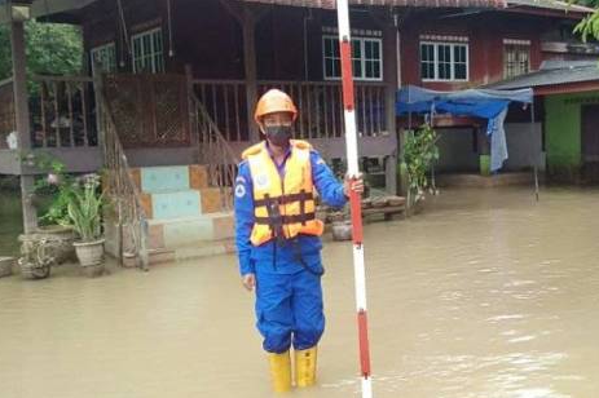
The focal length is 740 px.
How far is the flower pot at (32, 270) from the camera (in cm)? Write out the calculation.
Edges: (18, 265), (51, 270)
Physical size ≈ 38.2 cm
Size in pixels = √((51 − 18)² + (270 − 265)²) = 33 px
Distance from the camera = focal length × physical size / size in pixels = 740 × 38.2 / 33 = 856.6 cm
